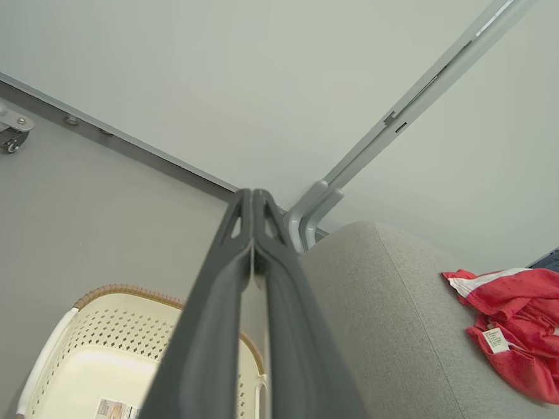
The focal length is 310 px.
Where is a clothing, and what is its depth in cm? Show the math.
Position in the image: (526, 331)
Endpoints: (517, 269), (517, 390)
Size in the image = 390 − 269 = 121 px
Physical size ≈ 18.9 cm
Depth = focal length × physical size ÷ size in the image = 310 × 18.9 ÷ 121 = 48.4 cm
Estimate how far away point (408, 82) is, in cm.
73.8
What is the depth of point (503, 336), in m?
0.432
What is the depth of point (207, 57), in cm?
68.2
